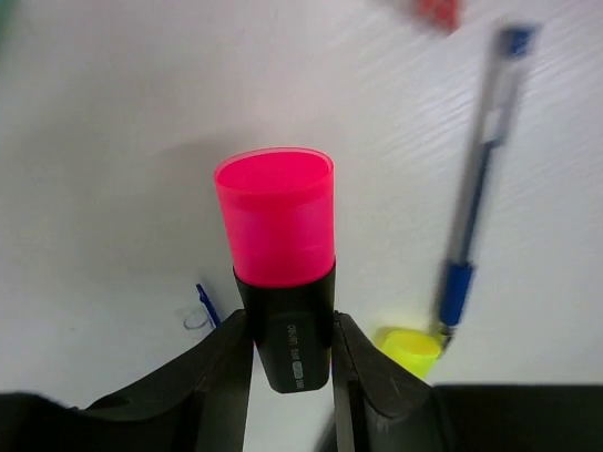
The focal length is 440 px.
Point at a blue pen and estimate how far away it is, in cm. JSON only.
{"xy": [512, 44], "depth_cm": 13.0}
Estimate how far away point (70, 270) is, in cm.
16.1
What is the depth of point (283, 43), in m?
0.125
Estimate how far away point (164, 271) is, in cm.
16.6
